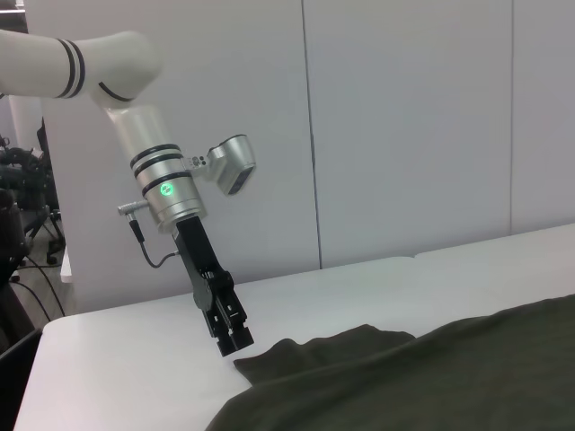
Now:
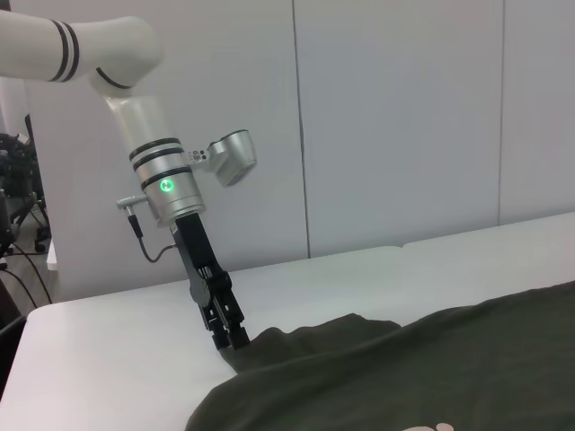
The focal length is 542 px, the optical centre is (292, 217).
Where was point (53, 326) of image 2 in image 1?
[67, 338]
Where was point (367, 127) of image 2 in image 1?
[377, 138]
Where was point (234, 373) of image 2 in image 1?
[249, 385]
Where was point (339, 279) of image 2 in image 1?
[351, 290]
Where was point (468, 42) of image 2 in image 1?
[477, 52]
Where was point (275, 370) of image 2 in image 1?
[289, 382]
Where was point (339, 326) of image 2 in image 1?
[352, 337]
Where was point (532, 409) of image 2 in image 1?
[549, 420]
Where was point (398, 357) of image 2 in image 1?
[412, 368]
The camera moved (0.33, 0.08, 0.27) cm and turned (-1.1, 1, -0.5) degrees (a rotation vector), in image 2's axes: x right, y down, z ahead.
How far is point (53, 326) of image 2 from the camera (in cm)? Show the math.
Same point in image 1: (67, 338)
Lens distortion: small
Corrected for the turn = (67, 338) rotated by (1.1, -1, 0.5) degrees = (56, 326)
Parallax in x = 56 − 53 = 3 px, too small to triangulate
Depth ≈ 72.5 cm
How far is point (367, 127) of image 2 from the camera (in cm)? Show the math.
Same point in image 1: (377, 138)
Lens distortion: small
Corrected for the turn = (377, 138) rotated by (1.1, -1, 0.5) degrees = (368, 128)
Parallax in x = 368 − 367 = 1 px, too small to triangulate
Depth ≈ 93.0 cm
